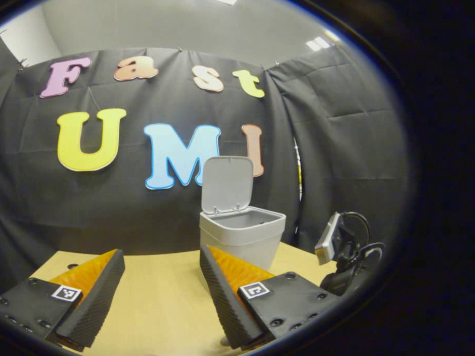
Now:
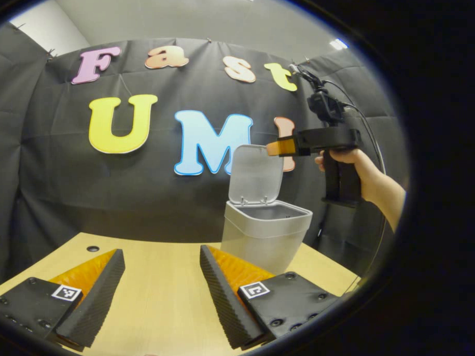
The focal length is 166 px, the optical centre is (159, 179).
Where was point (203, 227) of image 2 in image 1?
[179, 239]
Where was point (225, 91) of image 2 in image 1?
[193, 102]
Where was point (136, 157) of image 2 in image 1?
[107, 173]
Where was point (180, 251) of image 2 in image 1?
[160, 262]
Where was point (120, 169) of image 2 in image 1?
[91, 186]
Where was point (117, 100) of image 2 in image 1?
[86, 115]
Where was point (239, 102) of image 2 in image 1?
[207, 112]
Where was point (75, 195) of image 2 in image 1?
[49, 214]
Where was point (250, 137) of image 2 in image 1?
[219, 147]
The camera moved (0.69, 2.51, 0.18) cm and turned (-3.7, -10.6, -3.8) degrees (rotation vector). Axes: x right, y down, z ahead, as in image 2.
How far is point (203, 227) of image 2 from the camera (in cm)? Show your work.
Same point in image 1: (179, 239)
Lens distortion: too large to triangulate
Depth ~ 76.7 cm
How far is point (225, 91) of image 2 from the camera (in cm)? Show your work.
Same point in image 1: (193, 102)
Lens distortion: too large to triangulate
Depth ~ 69.4 cm
